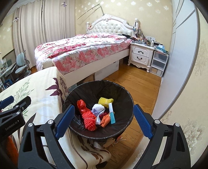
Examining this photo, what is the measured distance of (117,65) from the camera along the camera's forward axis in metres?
1.542

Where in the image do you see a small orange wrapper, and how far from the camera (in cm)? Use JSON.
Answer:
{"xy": [105, 120], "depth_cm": 30.8}

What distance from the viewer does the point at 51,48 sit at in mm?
885

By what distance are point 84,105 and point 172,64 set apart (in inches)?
40.33

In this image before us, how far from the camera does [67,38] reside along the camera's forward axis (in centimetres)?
189.0

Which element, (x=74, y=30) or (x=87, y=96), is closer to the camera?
(x=87, y=96)

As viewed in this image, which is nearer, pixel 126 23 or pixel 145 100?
pixel 145 100

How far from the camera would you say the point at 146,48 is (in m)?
1.337

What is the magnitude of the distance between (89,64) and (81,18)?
292.0 cm

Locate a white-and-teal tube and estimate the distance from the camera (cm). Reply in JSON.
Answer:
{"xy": [111, 114], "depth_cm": 31.8}

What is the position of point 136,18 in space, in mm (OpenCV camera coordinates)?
(787, -1590, 1355)

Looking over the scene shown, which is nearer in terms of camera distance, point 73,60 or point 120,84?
point 73,60

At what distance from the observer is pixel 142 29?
1493 millimetres

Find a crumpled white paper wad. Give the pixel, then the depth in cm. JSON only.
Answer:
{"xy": [98, 108], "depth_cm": 35.5}

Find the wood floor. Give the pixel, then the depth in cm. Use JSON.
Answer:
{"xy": [140, 84], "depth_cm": 124.9}

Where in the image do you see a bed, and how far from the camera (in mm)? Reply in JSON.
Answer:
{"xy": [80, 51], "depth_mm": 762}

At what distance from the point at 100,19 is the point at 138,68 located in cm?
192.2

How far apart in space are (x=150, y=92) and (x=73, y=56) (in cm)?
116.1

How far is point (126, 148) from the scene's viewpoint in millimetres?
538

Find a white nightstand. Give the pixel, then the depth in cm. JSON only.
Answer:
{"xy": [141, 55], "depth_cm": 148.6}

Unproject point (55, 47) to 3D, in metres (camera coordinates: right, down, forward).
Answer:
(-0.636, -0.471, 0.827)

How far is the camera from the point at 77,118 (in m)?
0.278

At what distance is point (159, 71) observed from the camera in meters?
1.408
